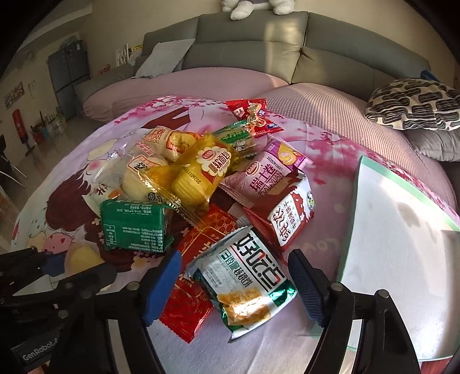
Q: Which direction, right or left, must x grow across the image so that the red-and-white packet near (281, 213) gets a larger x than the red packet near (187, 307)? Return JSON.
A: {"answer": "right"}
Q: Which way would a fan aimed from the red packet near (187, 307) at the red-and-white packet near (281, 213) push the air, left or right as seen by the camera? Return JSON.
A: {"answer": "right"}
